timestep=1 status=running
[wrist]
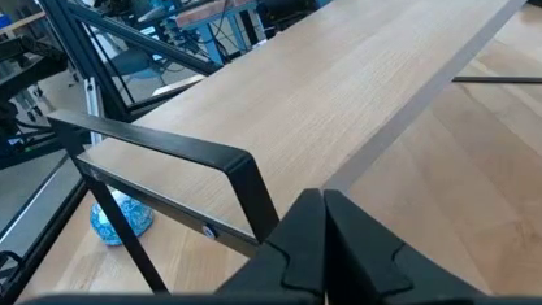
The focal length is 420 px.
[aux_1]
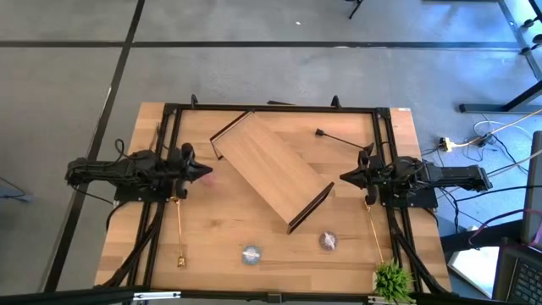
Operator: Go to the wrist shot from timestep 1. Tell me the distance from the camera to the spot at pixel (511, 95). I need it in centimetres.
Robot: 43.5
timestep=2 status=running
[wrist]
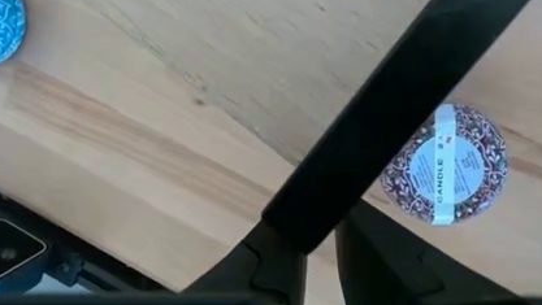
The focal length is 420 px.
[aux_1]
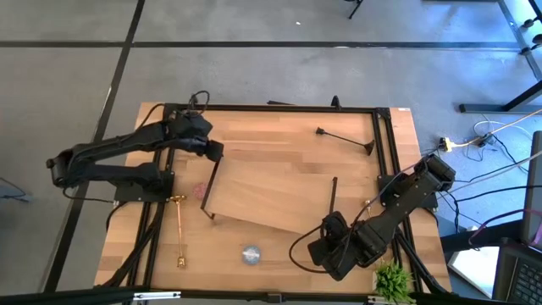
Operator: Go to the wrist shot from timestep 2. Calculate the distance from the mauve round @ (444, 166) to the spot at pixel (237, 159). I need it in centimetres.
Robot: 12.1
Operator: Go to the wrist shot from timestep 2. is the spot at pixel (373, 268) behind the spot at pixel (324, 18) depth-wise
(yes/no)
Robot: No
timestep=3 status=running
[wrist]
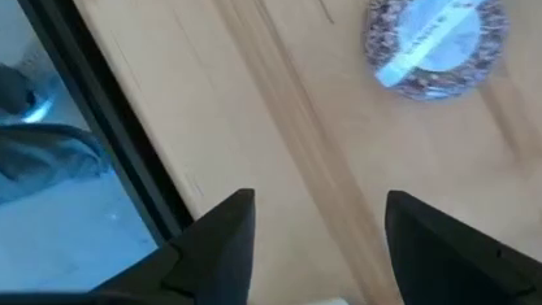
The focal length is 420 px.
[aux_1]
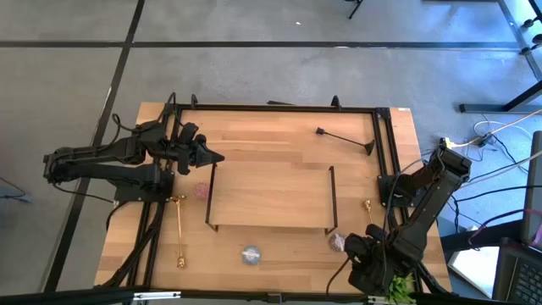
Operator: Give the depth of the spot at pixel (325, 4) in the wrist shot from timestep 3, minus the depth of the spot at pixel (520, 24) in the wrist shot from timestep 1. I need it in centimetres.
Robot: -36.7
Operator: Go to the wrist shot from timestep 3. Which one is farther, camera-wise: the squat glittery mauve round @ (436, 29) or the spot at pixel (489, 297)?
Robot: squat glittery mauve round @ (436, 29)
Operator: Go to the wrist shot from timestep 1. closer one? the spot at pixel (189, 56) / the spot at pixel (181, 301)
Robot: spot at pixel (181, 301)
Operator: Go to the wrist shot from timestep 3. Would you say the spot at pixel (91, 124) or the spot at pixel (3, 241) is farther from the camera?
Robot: spot at pixel (3, 241)
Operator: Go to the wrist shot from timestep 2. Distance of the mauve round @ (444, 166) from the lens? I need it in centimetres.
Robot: 18.8
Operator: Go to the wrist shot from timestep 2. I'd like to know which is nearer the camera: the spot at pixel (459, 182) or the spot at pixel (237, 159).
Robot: spot at pixel (459, 182)
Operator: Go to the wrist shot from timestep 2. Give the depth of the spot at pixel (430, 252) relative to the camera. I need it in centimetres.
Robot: 7.1
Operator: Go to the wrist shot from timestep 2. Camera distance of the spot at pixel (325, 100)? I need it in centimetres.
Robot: 24.0
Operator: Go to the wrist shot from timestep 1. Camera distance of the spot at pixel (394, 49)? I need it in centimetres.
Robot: 26.0
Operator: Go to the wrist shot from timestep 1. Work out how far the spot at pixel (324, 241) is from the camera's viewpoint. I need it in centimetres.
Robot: 7.8
